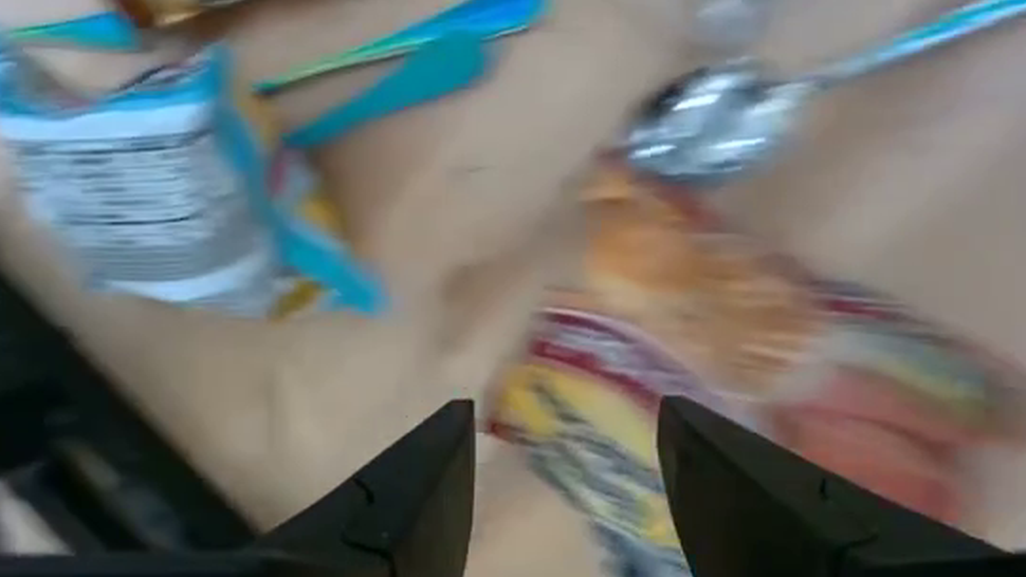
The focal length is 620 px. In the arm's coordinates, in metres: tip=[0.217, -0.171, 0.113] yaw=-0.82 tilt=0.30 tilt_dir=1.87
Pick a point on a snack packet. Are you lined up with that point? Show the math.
Snack packet: at (184, 207)
Going straight down, the gripper lands at: (606, 322)
Error right in the image ≈ -0.125 m
Error up in the image ≈ 0.032 m
Image right, in the arm's axes = (cos(yaw), sin(yaw)) = (cos(-0.82), sin(-0.82)) = (0.682, -0.731)
Image up, in the arm's axes = (-sin(yaw), cos(yaw)) = (0.731, 0.682)
Move = error right × image right + error up × image up = -0.125 × (0.682, -0.731) + 0.032 × (0.731, 0.682) = (-0.062, 0.113) m
New position = tip + move = (0.217, -0.171) + (-0.062, 0.113) = (0.155, -0.058) m
Length of the move = √((-0.062)² + 0.113²) = 0.129 m
Lined up (within 0.02 m)? 0.129 ≥ 0.02, so no
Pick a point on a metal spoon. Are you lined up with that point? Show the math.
Metal spoon: at (715, 122)
Going straight down, the gripper lands at: (606, 322)
Error right in the image ≈ 0.028 m
Error up in the image ≈ 0.058 m
Image right, in the arm's axes = (cos(yaw), sin(yaw)) = (cos(-0.82), sin(-0.82)) = (0.682, -0.731)
Image up, in the arm's axes = (-sin(yaw), cos(yaw)) = (0.731, 0.682)
Move = error right × image right + error up × image up = 0.028 × (0.682, -0.731) + 0.058 × (0.731, 0.682) = (0.061, 0.019) m
New position = tip + move = (0.217, -0.171) + (0.061, 0.019) = (0.278, -0.152) m
Length of the move = √(0.061² + 0.019²) = 0.064 m
Lined up (within 0.02 m)? 0.064 ≥ 0.02, so no
